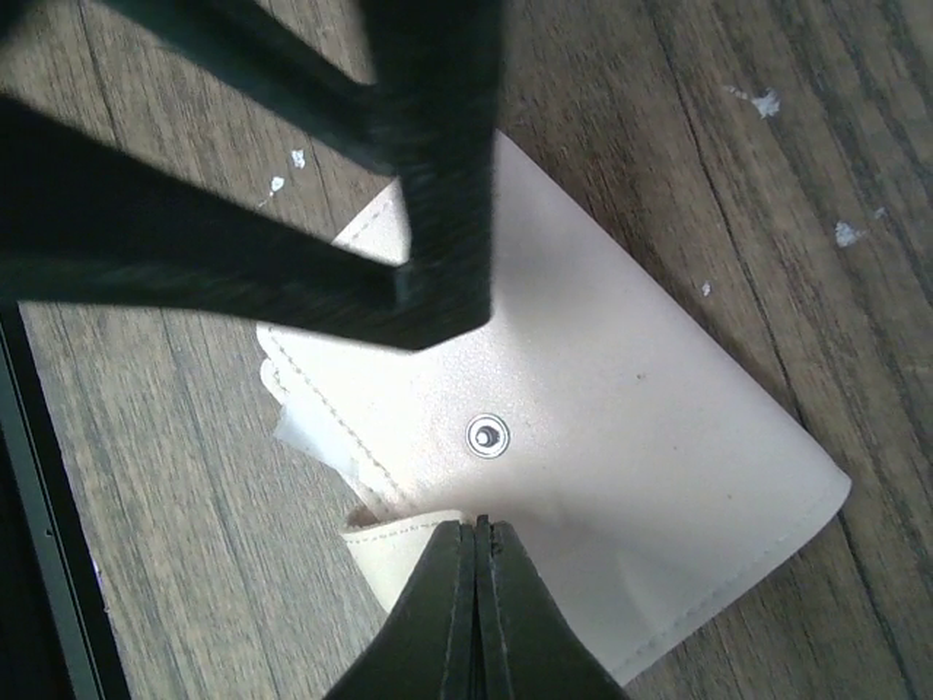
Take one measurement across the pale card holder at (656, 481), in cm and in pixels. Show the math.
Real span: about 7.8 cm
Edge pixels: (362, 570), (686, 314)
Apparent span = sqrt((686 - 362)^2 + (570 - 314)^2) = 413 px
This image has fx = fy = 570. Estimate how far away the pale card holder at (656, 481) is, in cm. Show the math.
Depth = focal length * real span / apparent span = 570 * 7.8 / 413 = 10.8 cm
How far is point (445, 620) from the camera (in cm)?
6.4
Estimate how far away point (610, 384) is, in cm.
10.4
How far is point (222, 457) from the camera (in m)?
0.145
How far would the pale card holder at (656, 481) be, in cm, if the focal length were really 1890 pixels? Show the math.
Depth = focal length * real span / apparent span = 1890 * 7.8 / 413 = 35.7 cm
